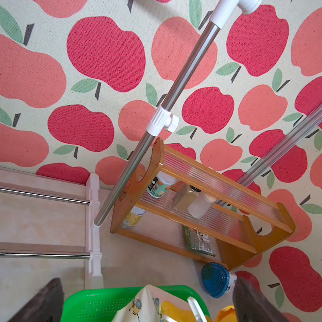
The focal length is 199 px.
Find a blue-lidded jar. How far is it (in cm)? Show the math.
Position in the image: (216, 279)
Opposite edges: (207, 292), (225, 267)
Span in the image = √((225 − 207)² + (292 − 267)²) = 31 px
True span ≈ 9.9 cm
Depth = focal length × true span ÷ span in the image = 199 × 9.9 ÷ 31 = 63.6 cm
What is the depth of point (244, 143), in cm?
75.6
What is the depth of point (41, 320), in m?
0.076
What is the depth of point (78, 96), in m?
0.509
